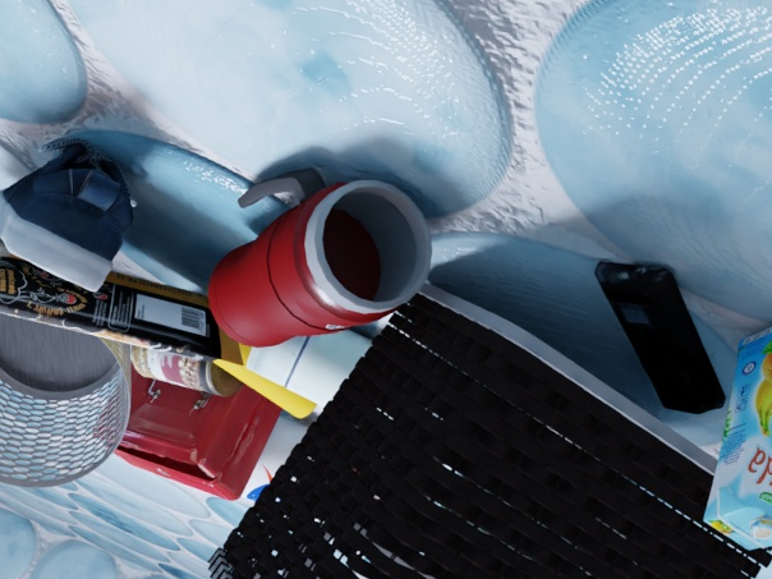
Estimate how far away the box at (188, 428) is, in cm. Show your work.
Opposite edges: (131, 380), (272, 432)
Actual span across the line of sight ~ 15.0 cm
Span in pixels = sqrt((272 - 131)**2 + (432 - 380)**2) = 150 px
Focal length ~ 1170 px
Depth = focal length * actual span / span in pixels = 1170 * 15.0 / 150 = 117.0 cm
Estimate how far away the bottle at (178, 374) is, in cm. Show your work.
Opposite edges: (130, 358), (240, 383)
Actual span across the line of sight ~ 10.7 cm
Span in pixels = sqrt((240 - 130)**2 + (383 - 358)**2) = 113 px
Depth = focal length * actual span / span in pixels = 1170 * 10.7 / 113 = 110.8 cm
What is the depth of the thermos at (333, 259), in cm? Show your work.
Opposite edges: (215, 267), (430, 267)
Actual span across the line of sight ~ 14.0 cm
Span in pixels = 430 - 215 = 215 px
Depth = focal length * actual span / span in pixels = 1170 * 14.0 / 215 = 76.2 cm
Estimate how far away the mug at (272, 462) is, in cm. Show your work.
Opposite edges: (294, 419), (244, 505)
Actual span across the line of sight ~ 10.5 cm
Span in pixels = sqrt((294 - 244)**2 + (505 - 419)**2) = 99 px
Depth = focal length * actual span / span in pixels = 1170 * 10.5 / 99 = 124.1 cm
